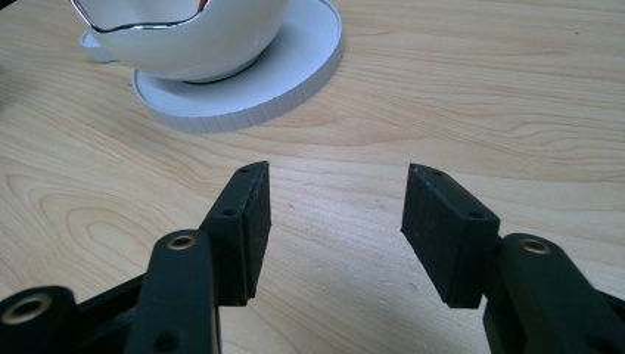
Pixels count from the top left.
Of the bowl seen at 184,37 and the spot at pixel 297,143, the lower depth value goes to the bowl seen at 184,37.
